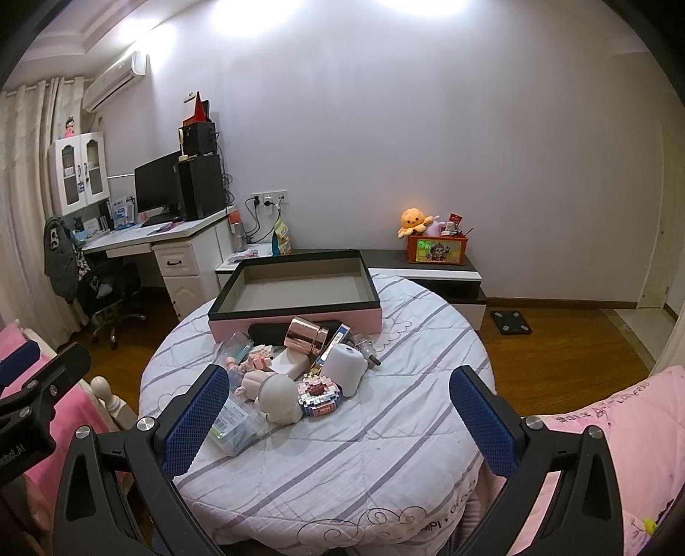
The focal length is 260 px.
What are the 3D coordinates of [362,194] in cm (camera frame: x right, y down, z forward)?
(14.7, -57.7, 147.1)

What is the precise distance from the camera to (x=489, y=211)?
1.383m

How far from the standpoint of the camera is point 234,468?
220mm

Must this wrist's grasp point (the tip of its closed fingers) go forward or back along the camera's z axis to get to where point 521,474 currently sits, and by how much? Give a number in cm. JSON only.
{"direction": "back", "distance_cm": 8.7}

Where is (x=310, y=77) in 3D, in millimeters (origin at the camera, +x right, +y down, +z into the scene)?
(-158, -1259, 1154)

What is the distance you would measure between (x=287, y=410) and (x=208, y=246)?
4.331ft

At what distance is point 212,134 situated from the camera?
4.122 ft

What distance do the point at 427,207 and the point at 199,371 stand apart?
4.818ft

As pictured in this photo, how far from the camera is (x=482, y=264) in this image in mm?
1551

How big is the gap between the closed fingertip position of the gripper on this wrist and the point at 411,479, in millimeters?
181

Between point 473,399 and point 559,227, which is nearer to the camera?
point 473,399

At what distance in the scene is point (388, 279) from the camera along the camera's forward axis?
0.574 metres

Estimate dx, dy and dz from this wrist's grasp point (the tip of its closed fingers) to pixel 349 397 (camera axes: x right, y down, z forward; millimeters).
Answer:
(14, 94, 181)

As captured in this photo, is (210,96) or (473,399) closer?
(473,399)

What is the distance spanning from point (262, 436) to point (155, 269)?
2.322 metres

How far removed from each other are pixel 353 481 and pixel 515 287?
6.130 ft

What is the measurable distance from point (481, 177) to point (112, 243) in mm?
2351

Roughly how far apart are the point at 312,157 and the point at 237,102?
645mm

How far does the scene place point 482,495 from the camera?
0.197 m

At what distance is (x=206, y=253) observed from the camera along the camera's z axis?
52.22 inches

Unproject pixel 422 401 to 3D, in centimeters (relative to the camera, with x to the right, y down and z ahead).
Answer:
(10.4, 13.3, 29.2)

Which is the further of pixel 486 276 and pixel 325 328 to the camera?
pixel 486 276

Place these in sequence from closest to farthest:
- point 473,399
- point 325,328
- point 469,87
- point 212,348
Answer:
1. point 473,399
2. point 325,328
3. point 212,348
4. point 469,87

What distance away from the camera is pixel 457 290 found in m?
1.300

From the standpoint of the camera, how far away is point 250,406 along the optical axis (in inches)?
11.60

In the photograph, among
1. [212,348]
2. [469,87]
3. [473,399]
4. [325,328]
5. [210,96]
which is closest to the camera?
[473,399]

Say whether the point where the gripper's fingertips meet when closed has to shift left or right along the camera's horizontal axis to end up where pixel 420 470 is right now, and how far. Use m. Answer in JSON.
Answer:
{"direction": "right", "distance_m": 0.082}
